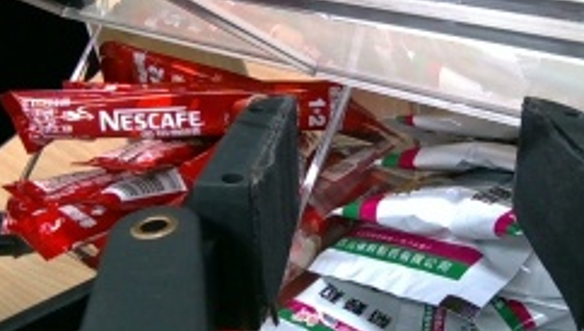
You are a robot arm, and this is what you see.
From the viewpoint of this photo, the red stick sachet seen at x=114, y=119 is 9 inches away.
A string stretched from the point at x=462, y=254 to the point at x=27, y=117 would measure 7 inches.
The distance from the camera to the point at x=396, y=259 is 6 inches.
The segment joining the point at x=121, y=47 and the point at x=479, y=201 has a length of 7 inches.
